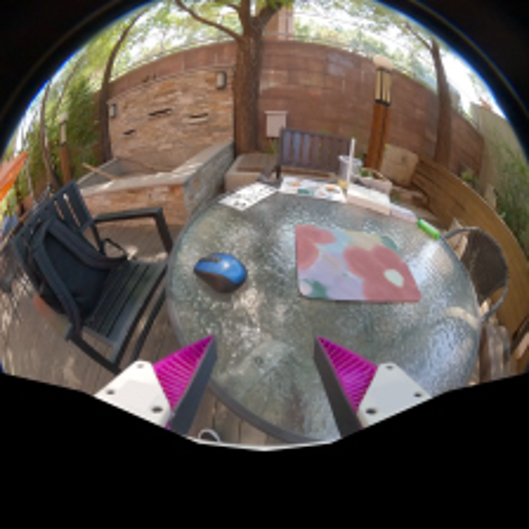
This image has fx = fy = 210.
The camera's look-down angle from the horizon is 44 degrees.
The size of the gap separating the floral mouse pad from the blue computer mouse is 87 millimetres.
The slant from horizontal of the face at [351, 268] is 0 degrees.
